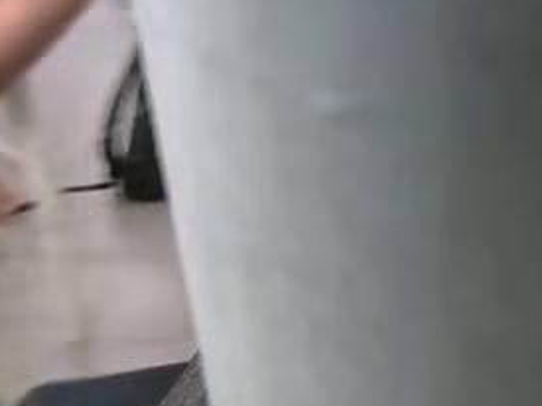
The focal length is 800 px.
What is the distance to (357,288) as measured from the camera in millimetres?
53

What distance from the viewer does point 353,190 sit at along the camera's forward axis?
50 mm

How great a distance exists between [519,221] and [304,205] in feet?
0.046

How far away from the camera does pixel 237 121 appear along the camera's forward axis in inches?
2.10

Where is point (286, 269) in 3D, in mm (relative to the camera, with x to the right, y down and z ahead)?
(1, 5, 55)

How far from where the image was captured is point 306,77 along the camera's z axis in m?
0.049

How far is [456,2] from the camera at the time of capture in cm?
4.2

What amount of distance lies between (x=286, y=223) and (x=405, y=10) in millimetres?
17

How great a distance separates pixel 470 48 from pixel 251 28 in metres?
0.014

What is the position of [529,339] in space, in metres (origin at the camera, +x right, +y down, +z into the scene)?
(0.016, 0.009, 0.049)

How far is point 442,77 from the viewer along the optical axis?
0.146ft

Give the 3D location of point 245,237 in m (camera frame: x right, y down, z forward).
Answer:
(-0.002, 0.002, 0.057)

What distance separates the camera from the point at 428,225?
49 mm

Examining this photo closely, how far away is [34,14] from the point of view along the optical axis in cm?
100.9

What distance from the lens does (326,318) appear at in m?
0.055
